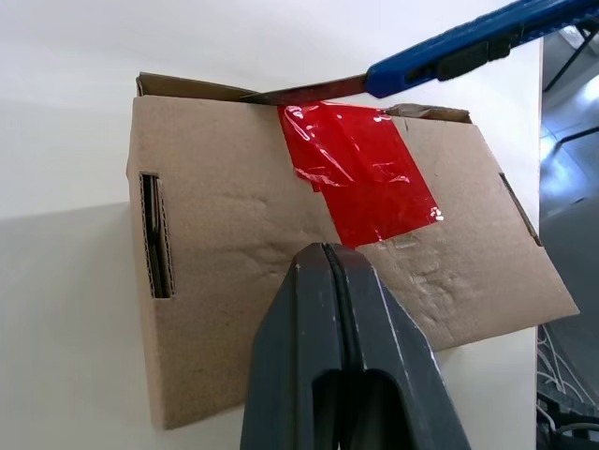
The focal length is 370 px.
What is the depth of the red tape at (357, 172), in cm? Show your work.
Real span ≈ 5.4 cm
Endpoints: (320, 102), (391, 236)
Apparent span = √((391 − 320)² + (236 − 102)²) = 152 px
Depth = focal length × real span ÷ apparent span = 370 × 5.4 ÷ 152 = 13.1 cm
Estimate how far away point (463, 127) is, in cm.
16.1
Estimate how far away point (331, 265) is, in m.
0.080
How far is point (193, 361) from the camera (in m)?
0.079
